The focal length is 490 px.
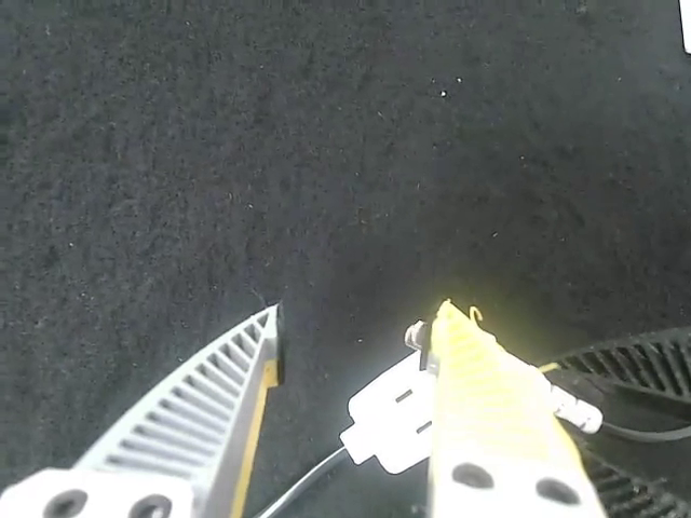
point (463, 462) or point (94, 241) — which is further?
point (94, 241)

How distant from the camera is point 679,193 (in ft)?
0.675

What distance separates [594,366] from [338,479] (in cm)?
9.6

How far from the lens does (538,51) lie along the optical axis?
223 mm

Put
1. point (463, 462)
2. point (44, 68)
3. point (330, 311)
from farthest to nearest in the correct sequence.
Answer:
point (44, 68), point (330, 311), point (463, 462)

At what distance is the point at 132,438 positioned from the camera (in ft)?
0.271

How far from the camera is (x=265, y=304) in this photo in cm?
18.9

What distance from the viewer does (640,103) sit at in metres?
0.217

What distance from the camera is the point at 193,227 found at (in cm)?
19.5

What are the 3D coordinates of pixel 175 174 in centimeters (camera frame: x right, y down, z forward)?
(-6.4, -3.2, 20.1)

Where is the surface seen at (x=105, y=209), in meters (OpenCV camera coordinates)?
(-0.090, -0.017, 0.195)

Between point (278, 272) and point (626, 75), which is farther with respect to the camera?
point (626, 75)

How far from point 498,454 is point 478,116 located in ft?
0.562

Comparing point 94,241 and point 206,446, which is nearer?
point 206,446

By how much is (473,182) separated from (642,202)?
0.231ft

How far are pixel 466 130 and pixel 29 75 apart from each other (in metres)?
0.188

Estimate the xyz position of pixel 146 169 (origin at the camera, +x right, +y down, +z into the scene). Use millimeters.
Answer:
(-76, -34, 201)

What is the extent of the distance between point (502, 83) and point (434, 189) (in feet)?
0.197

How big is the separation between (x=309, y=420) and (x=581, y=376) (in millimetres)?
95

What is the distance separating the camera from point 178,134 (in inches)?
8.09

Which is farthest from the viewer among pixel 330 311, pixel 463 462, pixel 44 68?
pixel 44 68

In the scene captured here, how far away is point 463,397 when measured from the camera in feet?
0.278

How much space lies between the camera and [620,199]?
20.4 cm
